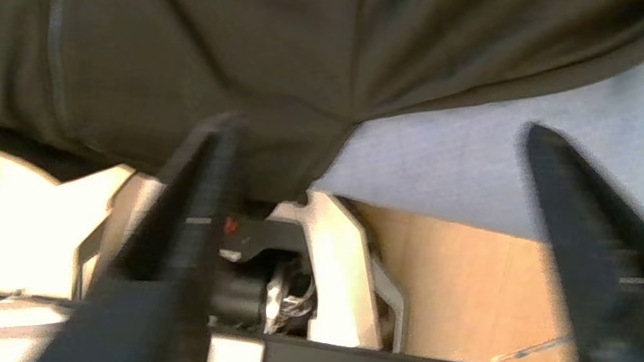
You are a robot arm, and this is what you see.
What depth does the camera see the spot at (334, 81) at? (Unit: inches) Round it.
Approximately 17 inches

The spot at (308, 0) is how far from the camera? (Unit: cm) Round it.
Approximately 41 centimeters

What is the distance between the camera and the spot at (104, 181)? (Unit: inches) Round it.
Approximately 45 inches

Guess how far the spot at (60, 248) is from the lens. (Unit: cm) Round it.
Approximately 120 centimeters

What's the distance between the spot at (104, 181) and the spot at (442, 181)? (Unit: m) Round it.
Approximately 0.94 meters

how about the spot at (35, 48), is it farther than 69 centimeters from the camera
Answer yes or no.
No

